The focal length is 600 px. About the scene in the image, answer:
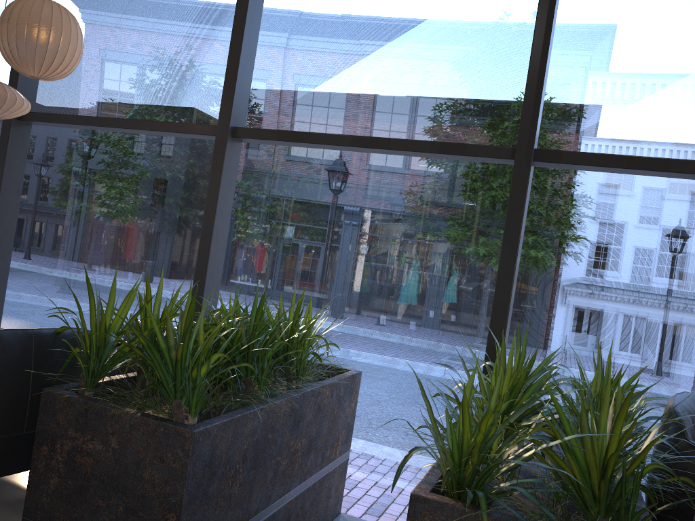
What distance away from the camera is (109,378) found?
238cm

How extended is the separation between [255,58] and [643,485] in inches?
146

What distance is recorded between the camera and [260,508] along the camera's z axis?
105 inches

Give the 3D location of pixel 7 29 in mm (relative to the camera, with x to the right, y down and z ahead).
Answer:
(-1940, -1317, 3431)

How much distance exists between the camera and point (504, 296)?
11.6 feet

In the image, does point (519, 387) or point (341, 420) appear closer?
point (519, 387)

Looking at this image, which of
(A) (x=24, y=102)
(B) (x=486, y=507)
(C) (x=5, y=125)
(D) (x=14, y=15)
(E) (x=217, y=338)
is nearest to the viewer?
(B) (x=486, y=507)

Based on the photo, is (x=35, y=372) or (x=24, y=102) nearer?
(x=35, y=372)

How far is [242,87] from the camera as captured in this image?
4.31 m

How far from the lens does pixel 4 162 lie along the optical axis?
4.94 metres

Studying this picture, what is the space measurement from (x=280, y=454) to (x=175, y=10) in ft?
11.7

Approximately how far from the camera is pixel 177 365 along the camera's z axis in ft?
7.12

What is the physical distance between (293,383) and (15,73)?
3.79 meters

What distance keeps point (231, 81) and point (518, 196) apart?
84.4 inches

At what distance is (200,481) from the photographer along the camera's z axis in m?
2.17

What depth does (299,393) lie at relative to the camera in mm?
2825

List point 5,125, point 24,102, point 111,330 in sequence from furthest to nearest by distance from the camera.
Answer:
point 5,125 → point 24,102 → point 111,330

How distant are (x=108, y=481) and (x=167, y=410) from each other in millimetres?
323

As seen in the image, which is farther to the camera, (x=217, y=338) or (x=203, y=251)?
(x=203, y=251)

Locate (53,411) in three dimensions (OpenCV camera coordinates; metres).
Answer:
(-1.12, 0.58, 2.30)

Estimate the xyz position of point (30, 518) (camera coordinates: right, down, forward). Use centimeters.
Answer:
(-122, 99, 231)

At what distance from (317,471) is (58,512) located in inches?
54.7

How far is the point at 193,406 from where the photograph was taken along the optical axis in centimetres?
217
